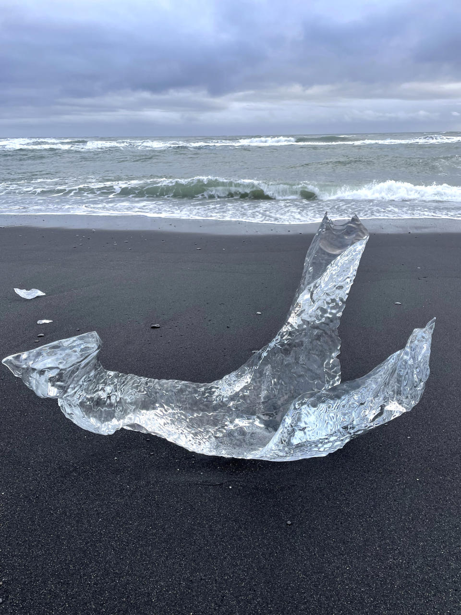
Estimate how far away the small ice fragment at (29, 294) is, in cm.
398.8
